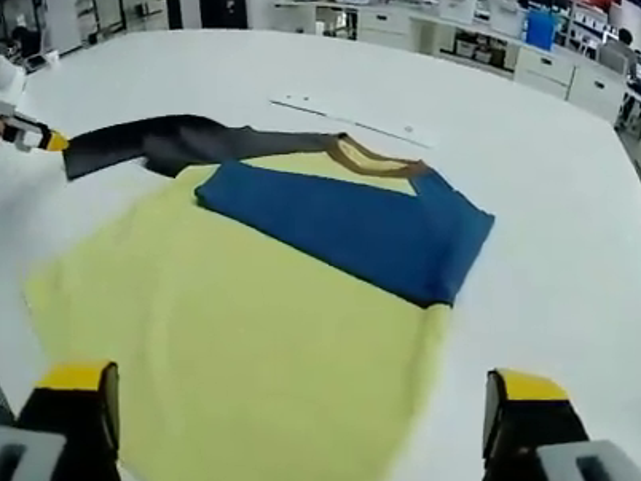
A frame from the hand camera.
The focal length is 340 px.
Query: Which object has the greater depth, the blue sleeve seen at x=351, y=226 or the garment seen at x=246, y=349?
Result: the blue sleeve
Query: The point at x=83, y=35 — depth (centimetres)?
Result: 414.3 centimetres, roughly.
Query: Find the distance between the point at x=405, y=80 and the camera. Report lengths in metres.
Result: The camera is 0.684 metres from the point at x=405, y=80.
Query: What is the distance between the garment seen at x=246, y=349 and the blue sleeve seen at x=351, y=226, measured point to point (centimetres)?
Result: Approximately 15.7 centimetres.
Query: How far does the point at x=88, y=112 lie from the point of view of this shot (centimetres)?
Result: I'd estimate 57.4 centimetres.
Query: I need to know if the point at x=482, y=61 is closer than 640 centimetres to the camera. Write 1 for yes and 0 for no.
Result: 1
